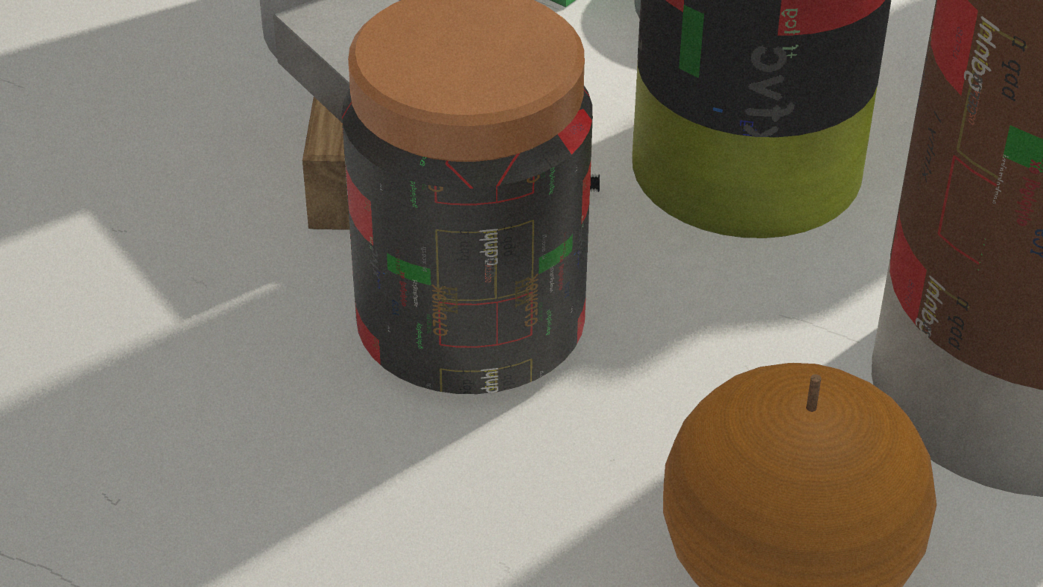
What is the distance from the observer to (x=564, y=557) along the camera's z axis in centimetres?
50.4

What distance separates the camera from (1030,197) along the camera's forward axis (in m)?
0.459

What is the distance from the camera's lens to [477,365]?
0.533 metres

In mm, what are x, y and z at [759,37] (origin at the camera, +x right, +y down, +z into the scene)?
(69, -74, 551)

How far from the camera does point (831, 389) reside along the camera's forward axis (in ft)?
1.522

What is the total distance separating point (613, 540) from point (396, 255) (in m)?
0.096

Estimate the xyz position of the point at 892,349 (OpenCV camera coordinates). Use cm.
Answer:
(10.3, 1.6, 53.0)

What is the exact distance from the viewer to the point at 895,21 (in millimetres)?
692

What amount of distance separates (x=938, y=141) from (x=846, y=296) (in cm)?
11.1

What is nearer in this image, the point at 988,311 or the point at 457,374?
the point at 988,311

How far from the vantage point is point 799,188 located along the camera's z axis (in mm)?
590

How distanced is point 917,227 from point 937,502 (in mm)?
77

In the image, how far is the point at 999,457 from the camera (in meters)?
0.515

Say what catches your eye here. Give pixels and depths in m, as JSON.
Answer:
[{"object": "jar", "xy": [468, 191], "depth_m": 0.491}]

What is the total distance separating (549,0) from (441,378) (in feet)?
0.698

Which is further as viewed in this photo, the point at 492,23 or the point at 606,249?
the point at 606,249

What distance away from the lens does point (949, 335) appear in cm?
50.2

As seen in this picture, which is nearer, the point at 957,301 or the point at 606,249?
the point at 957,301
